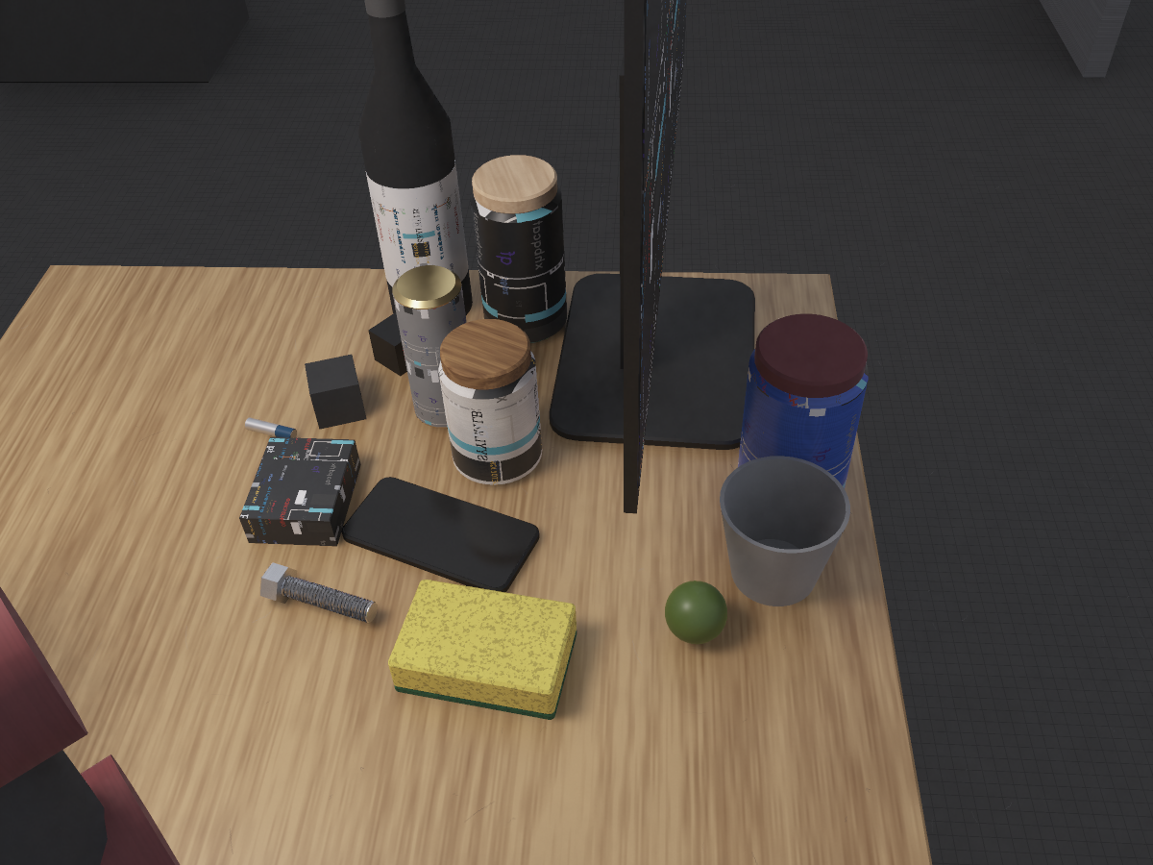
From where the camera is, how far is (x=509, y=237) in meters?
0.892

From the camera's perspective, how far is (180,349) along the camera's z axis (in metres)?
0.990

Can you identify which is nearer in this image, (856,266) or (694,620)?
(694,620)

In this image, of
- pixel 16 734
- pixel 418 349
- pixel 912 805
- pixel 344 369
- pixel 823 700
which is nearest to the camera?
pixel 16 734

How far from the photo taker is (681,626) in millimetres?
723

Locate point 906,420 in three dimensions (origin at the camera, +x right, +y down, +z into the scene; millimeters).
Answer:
(569, -21, 1867)

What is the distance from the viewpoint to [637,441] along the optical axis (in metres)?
0.614

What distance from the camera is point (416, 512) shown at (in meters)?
0.829

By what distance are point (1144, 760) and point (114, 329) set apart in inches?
52.90

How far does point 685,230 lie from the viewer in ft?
7.516

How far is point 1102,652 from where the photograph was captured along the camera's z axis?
152.8 centimetres

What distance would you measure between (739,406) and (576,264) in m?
1.362

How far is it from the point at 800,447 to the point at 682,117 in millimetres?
2024

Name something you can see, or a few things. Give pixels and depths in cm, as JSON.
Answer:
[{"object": "can", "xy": [426, 331], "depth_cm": 82.7}, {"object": "block", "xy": [334, 391], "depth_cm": 88.7}]

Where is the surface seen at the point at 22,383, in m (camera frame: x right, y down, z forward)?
(-0.493, -0.044, 0.963)

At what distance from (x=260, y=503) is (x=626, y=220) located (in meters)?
0.426

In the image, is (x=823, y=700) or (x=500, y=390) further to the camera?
(x=500, y=390)

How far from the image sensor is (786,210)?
7.645 feet
